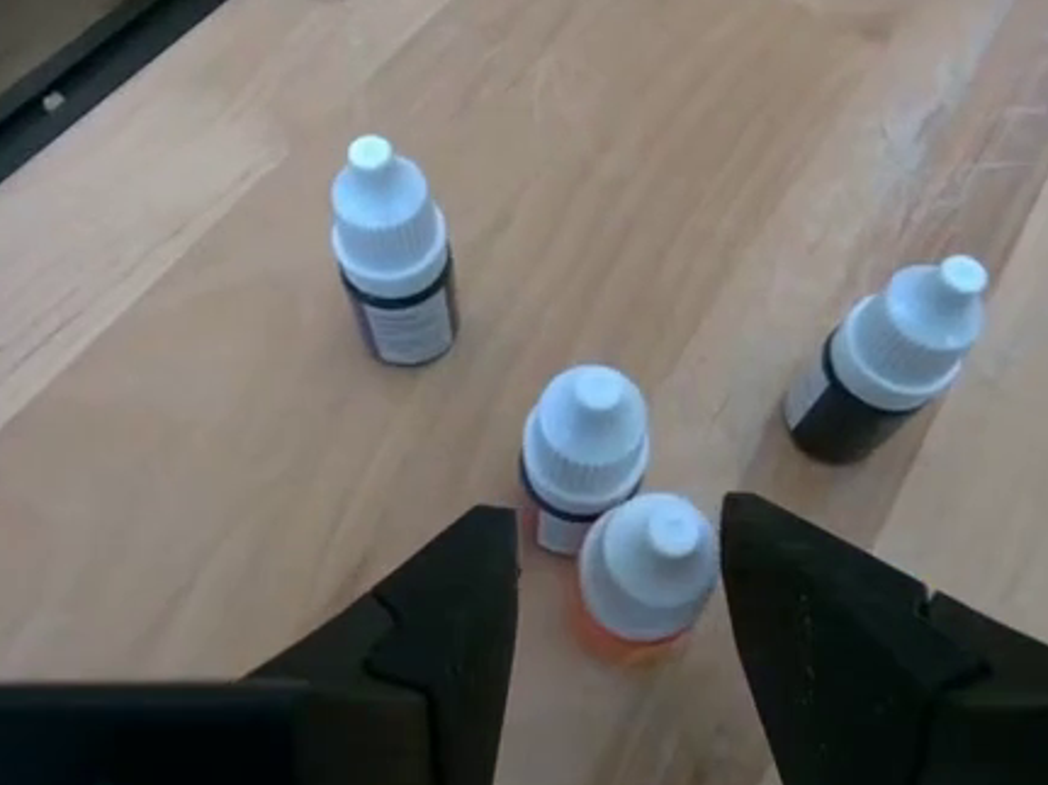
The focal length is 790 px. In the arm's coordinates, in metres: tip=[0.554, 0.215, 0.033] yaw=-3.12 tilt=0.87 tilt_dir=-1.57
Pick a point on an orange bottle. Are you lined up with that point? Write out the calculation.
Orange bottle: pixel (643, 572)
Where the gripper would land, going straight down: (623, 520)
Gap right in the image ≈ 0.001 m
Gap up in the image ≈ -0.009 m
Image right, in the arm's axes = (cos(yaw), sin(yaw)) = (cos(-3.12), sin(-3.12)) = (-1.000, -0.022)
Image up, in the arm's axes = (-sin(yaw), cos(yaw)) = (0.022, -1.000)
Move = gap right × image right + gap up × image up = 0.001 × (-1.000, -0.022) + (-0.009) × (0.022, -1.000) = (-0.001, 0.009) m
Goal = tip + move = (0.554, 0.215) + (-0.001, 0.009) = (0.553, 0.224) m
Distance to move = √((-0.001)² + 0.009²) = 0.009 m
Lined up (within 0.02 m)? 0.009 < 0.02, so yes
